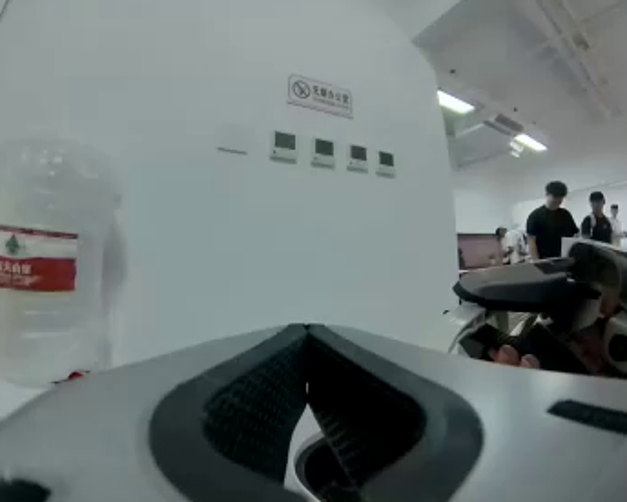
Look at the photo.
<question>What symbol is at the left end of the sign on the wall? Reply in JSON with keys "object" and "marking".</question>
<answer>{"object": "wall sign", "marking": "no-smoking symbol"}</answer>
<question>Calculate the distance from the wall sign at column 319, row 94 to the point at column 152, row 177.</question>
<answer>about 54 centimetres</answer>
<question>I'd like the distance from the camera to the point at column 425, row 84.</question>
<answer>about 97 centimetres</answer>
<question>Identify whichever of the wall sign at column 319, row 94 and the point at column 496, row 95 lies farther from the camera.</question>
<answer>the point at column 496, row 95</answer>
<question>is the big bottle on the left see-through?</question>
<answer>Yes, the bottle is clear plastic.</answer>
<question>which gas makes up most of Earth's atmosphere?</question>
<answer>Nitrogen</answer>
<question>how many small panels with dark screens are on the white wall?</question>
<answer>There are four panels with dark screens on the wall.</answer>
